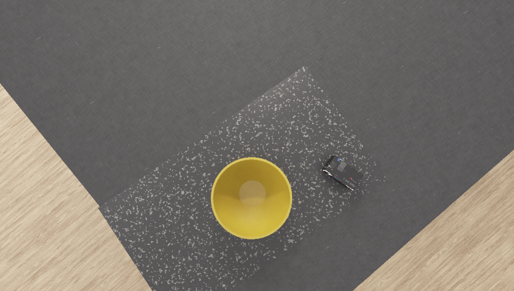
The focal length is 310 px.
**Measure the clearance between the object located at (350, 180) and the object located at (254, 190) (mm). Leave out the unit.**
94

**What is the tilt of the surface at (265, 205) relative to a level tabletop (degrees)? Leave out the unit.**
44

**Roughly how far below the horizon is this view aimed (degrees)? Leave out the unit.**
87

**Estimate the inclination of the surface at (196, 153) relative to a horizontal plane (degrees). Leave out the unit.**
0

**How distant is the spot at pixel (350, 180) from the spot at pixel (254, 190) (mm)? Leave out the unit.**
215

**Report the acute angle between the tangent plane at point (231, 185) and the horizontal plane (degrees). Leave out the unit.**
50

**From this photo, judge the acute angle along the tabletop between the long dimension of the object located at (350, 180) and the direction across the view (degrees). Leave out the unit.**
35

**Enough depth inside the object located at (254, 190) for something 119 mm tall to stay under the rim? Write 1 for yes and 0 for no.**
0

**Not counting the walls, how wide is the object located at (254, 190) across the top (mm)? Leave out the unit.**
158

